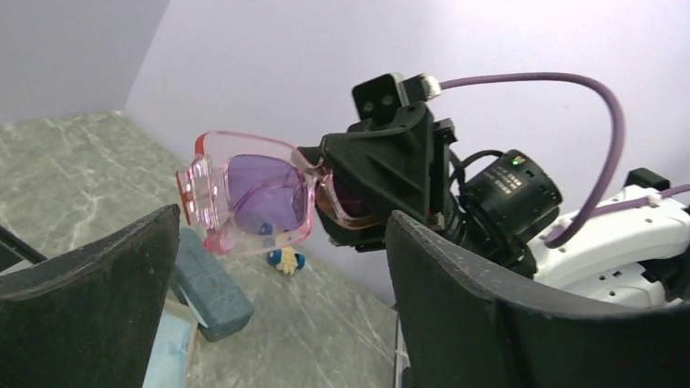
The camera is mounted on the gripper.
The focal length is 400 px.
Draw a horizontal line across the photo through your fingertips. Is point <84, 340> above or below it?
Below.
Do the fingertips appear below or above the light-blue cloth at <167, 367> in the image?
Above.
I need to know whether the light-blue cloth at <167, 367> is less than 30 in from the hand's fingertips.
Yes.
